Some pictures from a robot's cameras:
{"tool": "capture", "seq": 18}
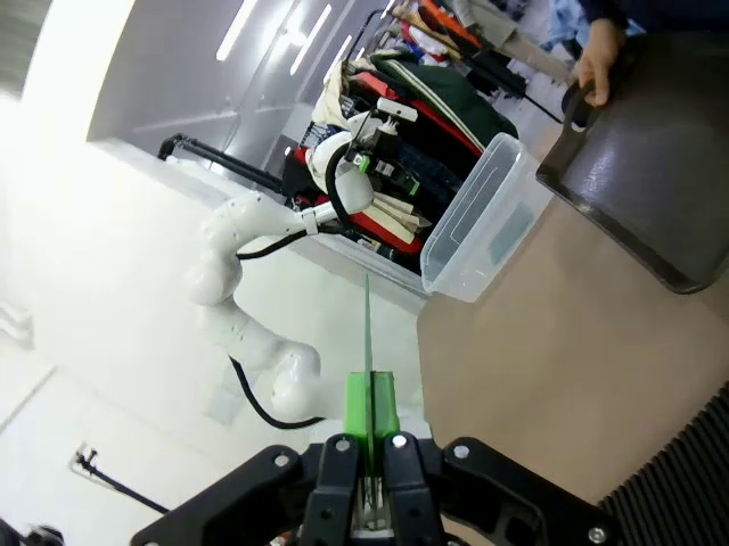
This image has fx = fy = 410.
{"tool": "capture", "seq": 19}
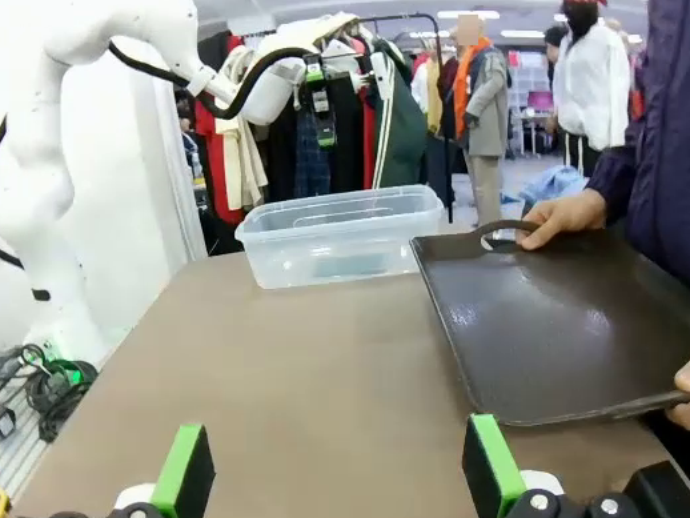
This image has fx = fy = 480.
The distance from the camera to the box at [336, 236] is 0.7 m.
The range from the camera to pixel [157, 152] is 1.9 m.
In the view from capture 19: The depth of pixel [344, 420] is 0.4 m.
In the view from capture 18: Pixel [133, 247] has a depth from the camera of 2.0 m.
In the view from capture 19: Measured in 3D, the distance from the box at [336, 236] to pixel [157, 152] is 1.5 m.
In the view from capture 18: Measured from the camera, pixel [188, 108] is 2.9 m away.
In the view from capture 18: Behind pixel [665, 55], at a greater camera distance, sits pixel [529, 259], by 0.3 m.
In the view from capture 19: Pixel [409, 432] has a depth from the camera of 0.4 m.
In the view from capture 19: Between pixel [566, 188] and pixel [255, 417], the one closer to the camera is pixel [255, 417].
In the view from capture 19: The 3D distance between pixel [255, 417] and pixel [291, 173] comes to 1.6 m.
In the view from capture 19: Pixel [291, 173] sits 2.0 m from the camera.
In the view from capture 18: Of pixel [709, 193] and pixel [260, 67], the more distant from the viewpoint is pixel [260, 67].
